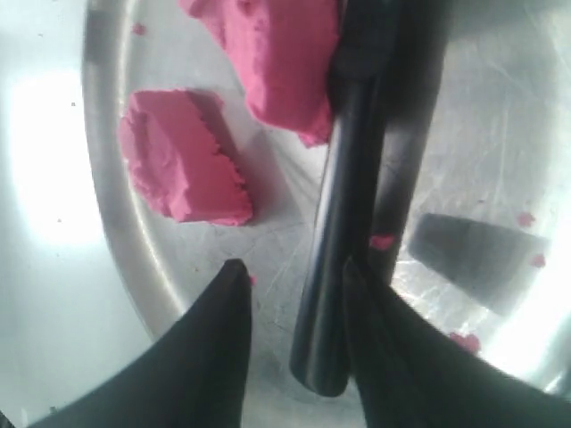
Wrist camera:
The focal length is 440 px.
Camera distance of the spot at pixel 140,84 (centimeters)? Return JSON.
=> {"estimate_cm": 22.6}
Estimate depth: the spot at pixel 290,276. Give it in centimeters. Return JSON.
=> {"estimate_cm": 16.9}
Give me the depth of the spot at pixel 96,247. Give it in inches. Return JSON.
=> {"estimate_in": 11.3}
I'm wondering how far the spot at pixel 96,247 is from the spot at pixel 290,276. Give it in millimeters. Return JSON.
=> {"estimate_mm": 171}
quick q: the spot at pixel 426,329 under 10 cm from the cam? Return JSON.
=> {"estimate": true}
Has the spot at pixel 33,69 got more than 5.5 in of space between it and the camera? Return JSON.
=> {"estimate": true}
